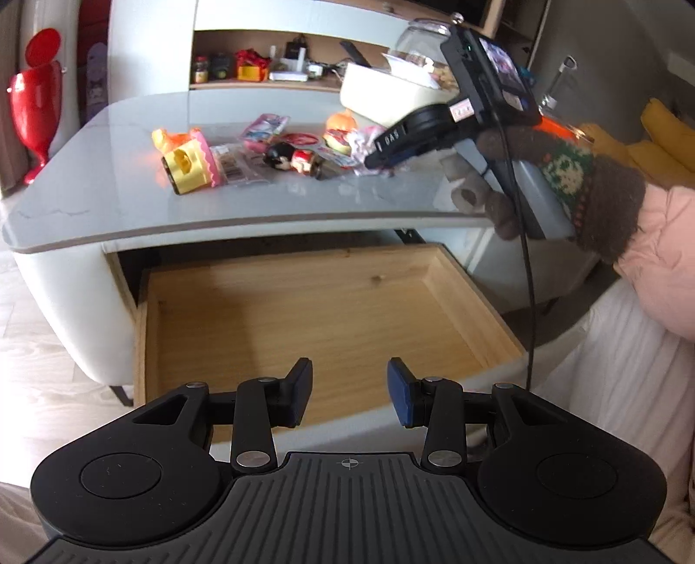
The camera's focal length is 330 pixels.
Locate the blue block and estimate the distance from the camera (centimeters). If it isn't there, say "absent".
absent
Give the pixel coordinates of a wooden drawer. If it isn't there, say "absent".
column 303, row 311
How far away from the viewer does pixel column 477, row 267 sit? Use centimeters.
45.6 cm.
